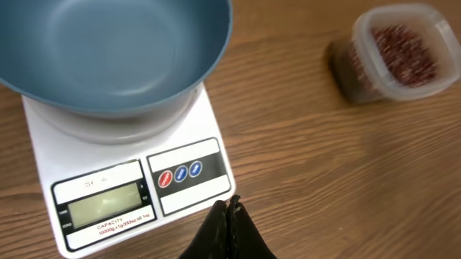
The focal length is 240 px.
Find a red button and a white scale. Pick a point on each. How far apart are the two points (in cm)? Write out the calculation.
Red button: at (166, 178), depth ≈ 20.9 cm
White scale: at (120, 188), depth ≈ 19.5 cm
Offset across the image ≈ 3.5 cm
Depth offset = 20.9 - 19.5 = 1.4 cm
Total distance = √(offset across the image² + depth offset²) = √(3.5² + 1.4²) = 3.8 cm
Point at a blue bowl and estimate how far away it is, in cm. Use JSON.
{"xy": [106, 57], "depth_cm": 20.1}
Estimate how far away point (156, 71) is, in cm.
21.4
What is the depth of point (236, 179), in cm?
24.9
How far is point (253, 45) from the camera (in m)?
0.301
